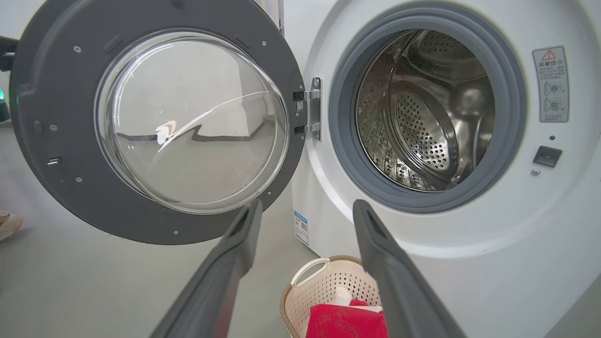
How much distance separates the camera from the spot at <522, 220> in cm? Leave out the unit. 29.2
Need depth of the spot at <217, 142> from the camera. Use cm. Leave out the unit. 43.6
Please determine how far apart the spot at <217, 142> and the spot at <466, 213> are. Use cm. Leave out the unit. 44.0
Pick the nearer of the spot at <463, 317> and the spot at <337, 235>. spot at <463, 317>
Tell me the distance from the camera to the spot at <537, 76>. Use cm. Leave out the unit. 24.5
